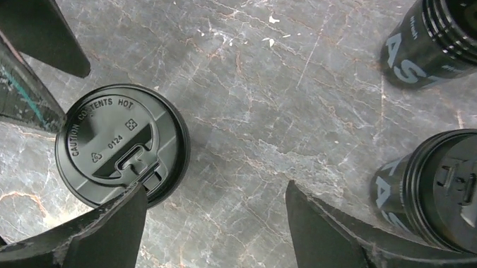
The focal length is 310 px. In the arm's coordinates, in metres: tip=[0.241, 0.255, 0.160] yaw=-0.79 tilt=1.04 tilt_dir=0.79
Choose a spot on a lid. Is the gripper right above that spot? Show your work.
Lid: pixel (124, 137)
Where the gripper would land: (219, 197)
Error right in the picture ~ -0.062 m
Error up in the picture ~ 0.036 m
Picture right, in the arm's axes = (cos(yaw), sin(yaw)) = (cos(-0.79), sin(-0.79)) = (0.704, -0.710)
Picture up, in the arm's axes = (-sin(yaw), cos(yaw)) = (0.710, 0.704)
Move = error right * picture right + error up * picture up = -0.062 * (0.704, -0.710) + 0.036 * (0.710, 0.704) = (-0.018, 0.069) m
Target = tip + move = (0.241, 0.255) + (-0.018, 0.069) = (0.223, 0.324) m
Length of the move = sqrt((-0.018)**2 + 0.069**2) = 0.071 m
Lined up (within 0.02 m)? 0.071 >= 0.02, so no
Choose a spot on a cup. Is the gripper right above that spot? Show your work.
Cup: pixel (454, 37)
Where the gripper would land: (219, 197)
Error right in the picture ~ 0.162 m
Error up in the picture ~ 0.105 m
Picture right, in the arm's axes = (cos(yaw), sin(yaw)) = (cos(-0.79), sin(-0.79)) = (0.704, -0.710)
Picture up, in the arm's axes = (-sin(yaw), cos(yaw)) = (0.710, 0.704)
Move = error right * picture right + error up * picture up = 0.162 * (0.704, -0.710) + 0.105 * (0.710, 0.704) = (0.189, -0.041) m
Target = tip + move = (0.241, 0.255) + (0.189, -0.041) = (0.430, 0.214) m
Length of the move = sqrt(0.189**2 + (-0.041)**2) = 0.193 m
Lined up (within 0.02 m)? 0.193 >= 0.02, so no
